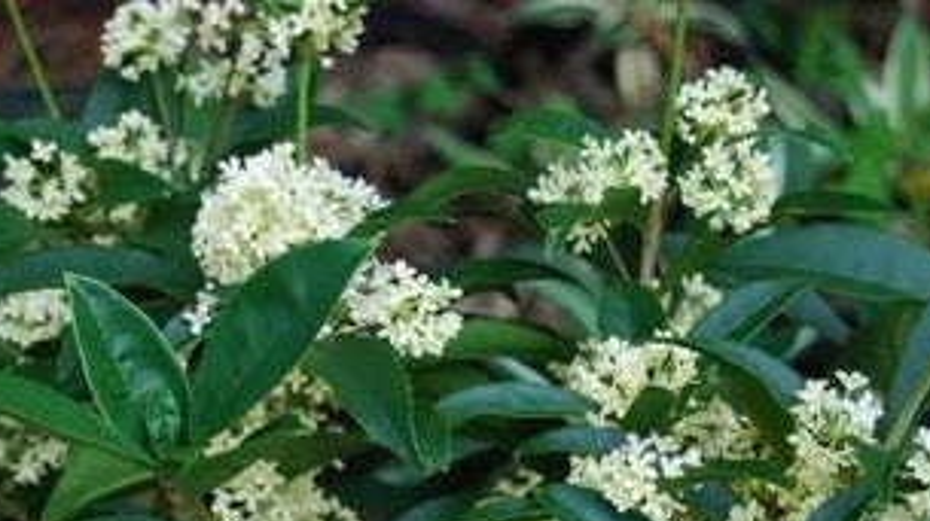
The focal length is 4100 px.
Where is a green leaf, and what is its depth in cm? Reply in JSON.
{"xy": [840, 260], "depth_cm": 130.9}
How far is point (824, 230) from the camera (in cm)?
131.3
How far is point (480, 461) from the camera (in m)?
1.359
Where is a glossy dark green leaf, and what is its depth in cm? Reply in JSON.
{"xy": [32, 406], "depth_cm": 116.4}
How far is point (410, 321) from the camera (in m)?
1.227
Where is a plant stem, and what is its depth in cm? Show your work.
Location: (303, 102)
Opposite edges: (303, 159), (306, 44)
Size in pixels = √((306 - 303)² + (159 - 44)²) = 115 px
Real size ≈ 3.7 cm
Depth = focal length × real size / size in pixels = 4100 × 3.7 / 115 = 131.9 cm
